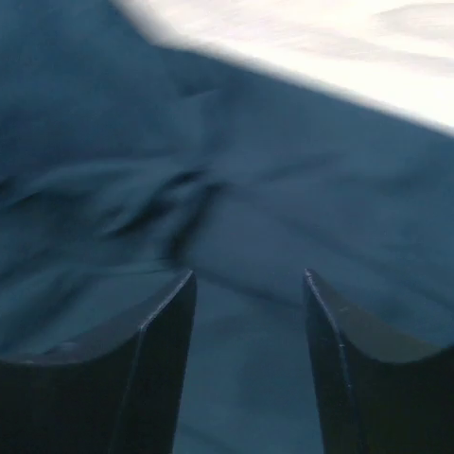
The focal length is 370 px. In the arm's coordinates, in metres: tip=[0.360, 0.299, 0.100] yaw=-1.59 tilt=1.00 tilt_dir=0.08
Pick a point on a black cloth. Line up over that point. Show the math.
Black cloth: at (123, 161)
Where the gripper would land: (272, 277)
Error right in the image ≈ -0.096 m
Error up in the image ≈ 0.076 m
Image right, in the arm's axes = (cos(yaw), sin(yaw)) = (cos(-1.59), sin(-1.59)) = (-0.019, -1.000)
Image up, in the arm's axes = (-sin(yaw), cos(yaw)) = (1.000, -0.019)
Move = error right · image right + error up · image up = -0.096 · (-0.019, -1.000) + 0.076 · (1.000, -0.019) = (0.078, 0.095) m
Goal = tip + move = (0.360, 0.299) + (0.078, 0.095) = (0.438, 0.394) m
Length of the move = √(0.078² + 0.095²) = 0.123 m
Lined up before moving (within 0.02 m)? 0.123 ≥ 0.02, so no
